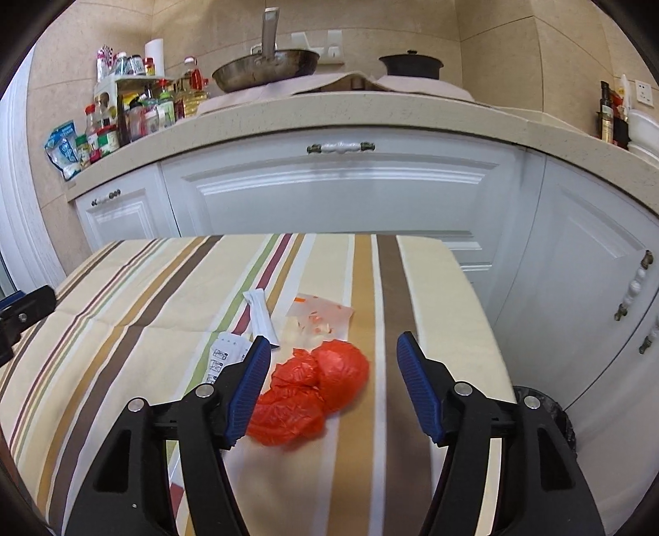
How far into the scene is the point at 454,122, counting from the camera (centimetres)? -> 36.1 centimetres.
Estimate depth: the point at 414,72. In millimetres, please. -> 499 millimetres.
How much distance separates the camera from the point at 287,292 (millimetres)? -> 272 millimetres.
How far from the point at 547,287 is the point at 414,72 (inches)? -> 25.2 inches.
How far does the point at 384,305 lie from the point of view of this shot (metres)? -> 0.247 metres.
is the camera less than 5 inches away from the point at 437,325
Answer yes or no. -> No.
